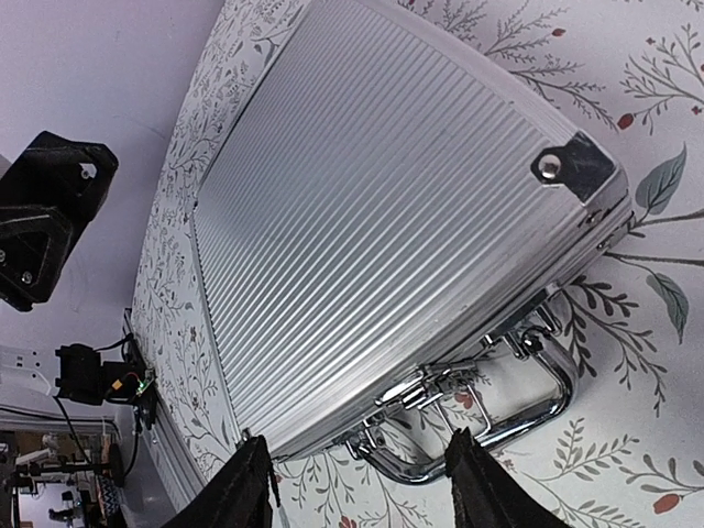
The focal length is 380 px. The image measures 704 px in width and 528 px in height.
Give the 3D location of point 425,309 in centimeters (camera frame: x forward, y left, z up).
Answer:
(10.9, -2.1, -1.4)

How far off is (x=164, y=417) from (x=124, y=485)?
45.0 centimetres

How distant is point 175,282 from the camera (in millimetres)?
459

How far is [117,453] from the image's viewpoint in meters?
0.690

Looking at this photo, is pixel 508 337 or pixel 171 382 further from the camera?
pixel 171 382

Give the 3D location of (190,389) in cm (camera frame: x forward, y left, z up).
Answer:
(37.8, 18.3, -14.3)

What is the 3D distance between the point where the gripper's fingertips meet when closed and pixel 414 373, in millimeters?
39

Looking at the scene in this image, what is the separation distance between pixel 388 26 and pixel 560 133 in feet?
0.308

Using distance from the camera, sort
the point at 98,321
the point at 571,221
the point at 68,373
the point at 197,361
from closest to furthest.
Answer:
1. the point at 571,221
2. the point at 197,361
3. the point at 68,373
4. the point at 98,321

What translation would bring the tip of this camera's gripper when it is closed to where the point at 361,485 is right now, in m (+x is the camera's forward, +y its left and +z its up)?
(0.098, -0.003, -0.077)

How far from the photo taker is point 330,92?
0.160 metres

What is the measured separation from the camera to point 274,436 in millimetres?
152

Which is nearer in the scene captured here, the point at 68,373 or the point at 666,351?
the point at 666,351

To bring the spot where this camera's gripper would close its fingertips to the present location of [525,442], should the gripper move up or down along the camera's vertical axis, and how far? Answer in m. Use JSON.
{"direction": "down", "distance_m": 0.023}

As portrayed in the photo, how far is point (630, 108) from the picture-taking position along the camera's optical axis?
4.66 inches

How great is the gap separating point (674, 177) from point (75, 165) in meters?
0.303

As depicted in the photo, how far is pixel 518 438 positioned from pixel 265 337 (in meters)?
0.121

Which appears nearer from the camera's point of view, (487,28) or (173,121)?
(487,28)

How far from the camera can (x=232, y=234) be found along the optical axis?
0.206 meters

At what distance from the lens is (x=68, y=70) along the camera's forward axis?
1.607ft

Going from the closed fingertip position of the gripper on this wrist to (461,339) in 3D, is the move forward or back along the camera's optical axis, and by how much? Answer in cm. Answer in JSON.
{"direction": "forward", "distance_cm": 2.4}

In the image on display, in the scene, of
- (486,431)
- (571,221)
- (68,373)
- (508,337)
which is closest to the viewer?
(571,221)

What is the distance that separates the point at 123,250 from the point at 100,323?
0.171m

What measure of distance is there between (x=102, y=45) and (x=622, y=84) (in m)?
0.785

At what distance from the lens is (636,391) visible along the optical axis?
106mm

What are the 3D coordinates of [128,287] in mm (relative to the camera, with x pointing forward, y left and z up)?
(692, 476, -54)

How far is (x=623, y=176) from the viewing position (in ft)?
0.250
